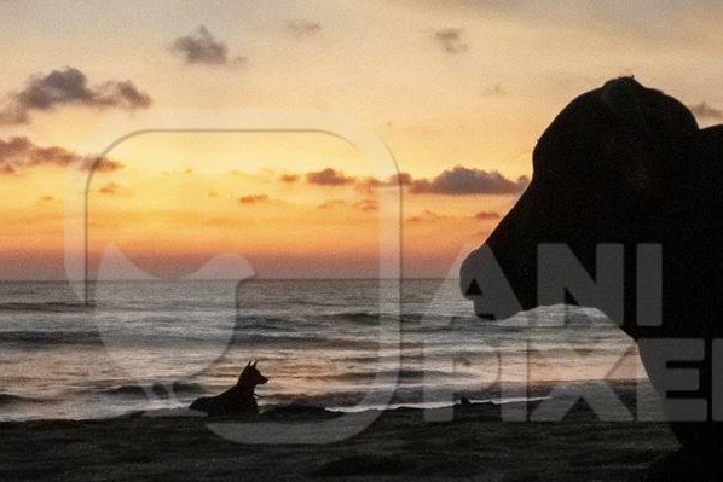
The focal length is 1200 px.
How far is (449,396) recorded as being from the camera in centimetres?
1447

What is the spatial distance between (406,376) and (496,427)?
36.4ft

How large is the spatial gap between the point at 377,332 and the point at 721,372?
102 feet

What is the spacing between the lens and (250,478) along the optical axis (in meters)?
6.02

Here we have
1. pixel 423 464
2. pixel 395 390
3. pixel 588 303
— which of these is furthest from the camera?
pixel 395 390

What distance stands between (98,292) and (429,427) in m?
59.7

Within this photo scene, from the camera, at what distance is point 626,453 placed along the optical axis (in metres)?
6.63

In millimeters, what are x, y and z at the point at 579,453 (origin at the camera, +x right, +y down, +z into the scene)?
(1235, 1206, 6720)

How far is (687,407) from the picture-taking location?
15.0 feet

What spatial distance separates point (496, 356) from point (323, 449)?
55.1ft

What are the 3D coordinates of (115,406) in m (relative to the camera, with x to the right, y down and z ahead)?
(-2.84, 1.92, 14.15)

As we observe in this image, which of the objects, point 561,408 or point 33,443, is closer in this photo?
point 33,443

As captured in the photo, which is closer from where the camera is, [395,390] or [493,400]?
[493,400]

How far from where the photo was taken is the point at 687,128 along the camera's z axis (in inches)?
189

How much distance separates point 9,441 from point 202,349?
67.8 ft

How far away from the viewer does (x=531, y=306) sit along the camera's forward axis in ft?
17.8

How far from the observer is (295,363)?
951 inches

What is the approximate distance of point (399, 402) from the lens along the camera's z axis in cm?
1424

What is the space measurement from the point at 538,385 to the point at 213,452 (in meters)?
9.34

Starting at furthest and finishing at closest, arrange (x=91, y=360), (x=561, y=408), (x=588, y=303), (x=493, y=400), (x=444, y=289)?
(x=444, y=289) → (x=91, y=360) → (x=493, y=400) → (x=561, y=408) → (x=588, y=303)

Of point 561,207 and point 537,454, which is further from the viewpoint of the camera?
point 537,454

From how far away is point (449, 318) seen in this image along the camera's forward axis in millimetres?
43523

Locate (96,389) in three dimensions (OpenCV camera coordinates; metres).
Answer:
(-3.60, 2.03, 16.67)
